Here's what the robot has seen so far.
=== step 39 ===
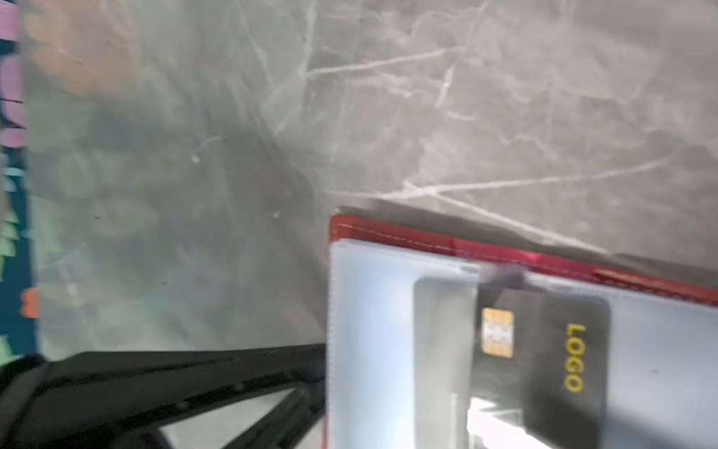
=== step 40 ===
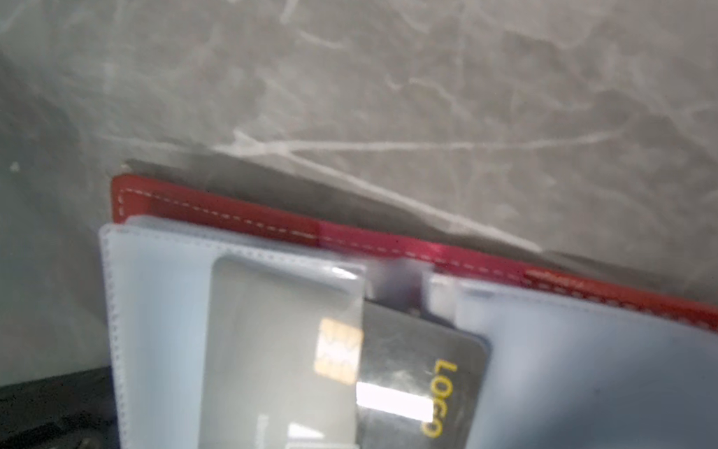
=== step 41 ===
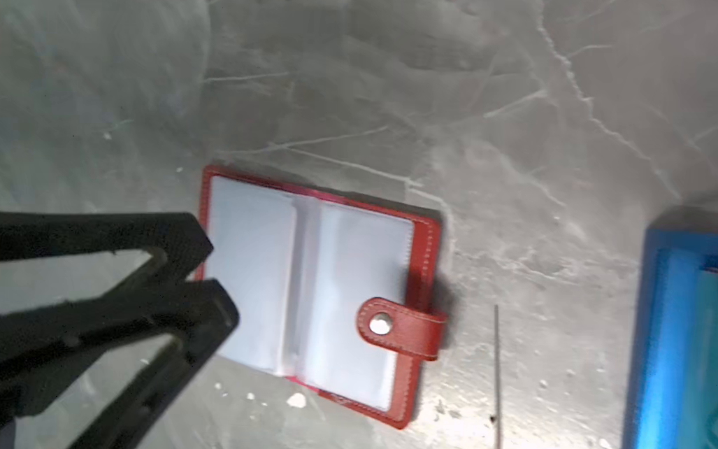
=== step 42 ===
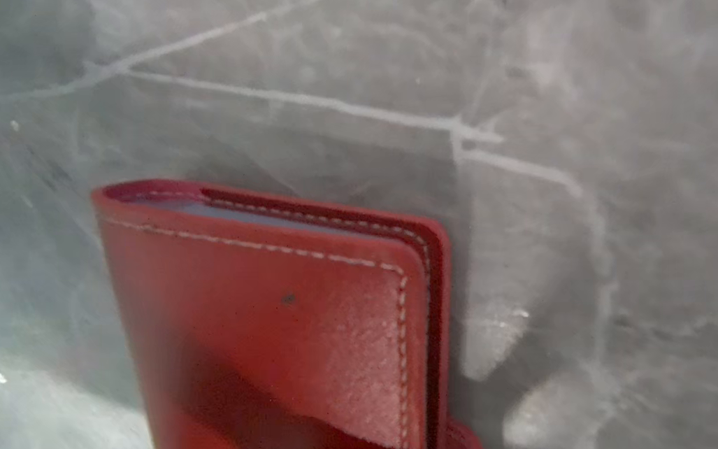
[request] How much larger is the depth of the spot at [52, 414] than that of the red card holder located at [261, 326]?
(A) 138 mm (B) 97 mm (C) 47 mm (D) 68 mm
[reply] B
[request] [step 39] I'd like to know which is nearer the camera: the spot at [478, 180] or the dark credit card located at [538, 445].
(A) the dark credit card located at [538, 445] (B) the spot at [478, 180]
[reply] A
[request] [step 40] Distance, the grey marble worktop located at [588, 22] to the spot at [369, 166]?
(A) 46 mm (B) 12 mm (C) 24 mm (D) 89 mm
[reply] A
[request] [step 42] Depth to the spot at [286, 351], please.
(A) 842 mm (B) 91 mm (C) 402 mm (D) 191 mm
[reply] B
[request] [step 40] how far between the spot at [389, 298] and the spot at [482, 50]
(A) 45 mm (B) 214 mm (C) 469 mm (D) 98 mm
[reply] A
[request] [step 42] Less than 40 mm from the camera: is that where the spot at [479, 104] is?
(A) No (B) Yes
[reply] A
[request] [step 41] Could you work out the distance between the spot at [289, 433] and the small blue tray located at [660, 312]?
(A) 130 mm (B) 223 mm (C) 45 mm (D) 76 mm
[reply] B
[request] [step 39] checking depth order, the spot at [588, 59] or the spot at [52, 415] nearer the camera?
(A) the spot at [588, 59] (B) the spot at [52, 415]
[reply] A
